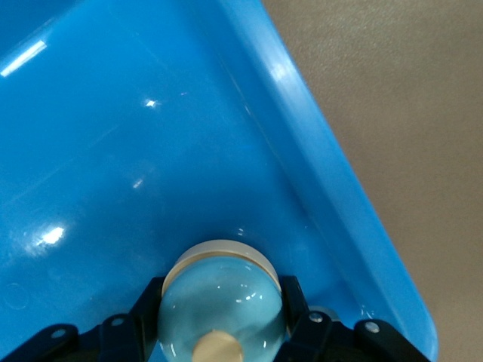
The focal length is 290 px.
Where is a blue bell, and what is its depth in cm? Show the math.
Position in the image: (219, 289)
Endpoints: (161, 300), (282, 300)
Size in pixels = 282 - 161 = 121 px
Real size ≈ 5.3 cm
Distance = focal length * real size / size in pixels = 290 * 5.3 / 121 = 12.7 cm
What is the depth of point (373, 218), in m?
0.119
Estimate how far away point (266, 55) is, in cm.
11.3
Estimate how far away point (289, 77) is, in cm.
11.3
